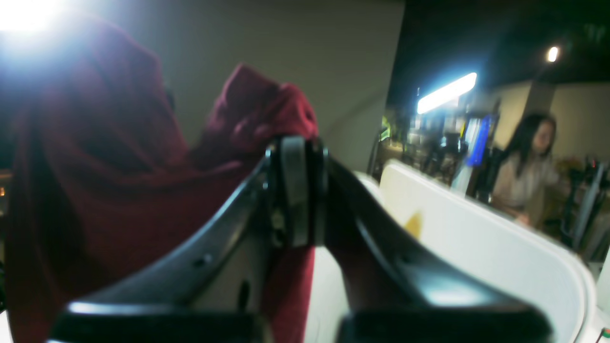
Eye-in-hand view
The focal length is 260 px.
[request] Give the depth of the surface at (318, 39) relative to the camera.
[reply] The depth is 2313mm.
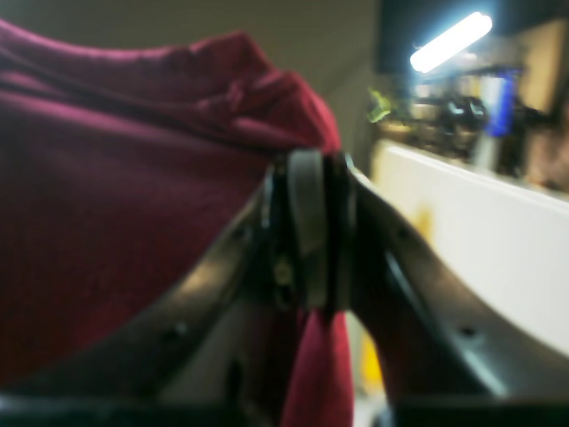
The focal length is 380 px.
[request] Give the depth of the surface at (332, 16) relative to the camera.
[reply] The depth is 2370mm.
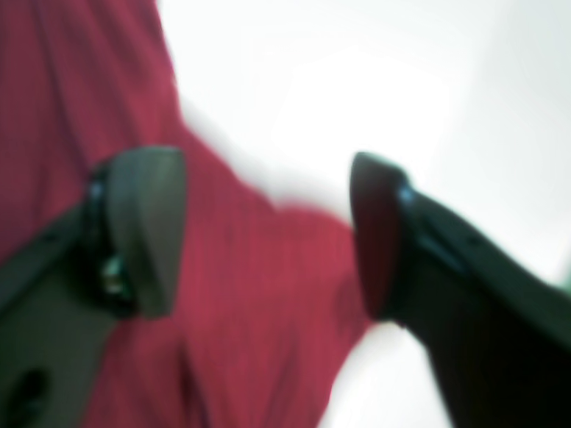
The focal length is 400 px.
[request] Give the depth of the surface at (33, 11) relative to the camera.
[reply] The depth is 169mm.
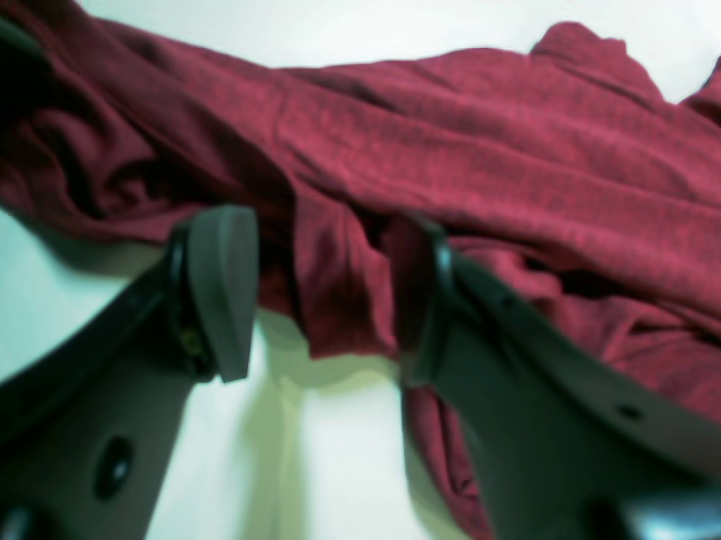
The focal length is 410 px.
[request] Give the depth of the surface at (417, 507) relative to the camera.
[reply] The depth is 161mm.
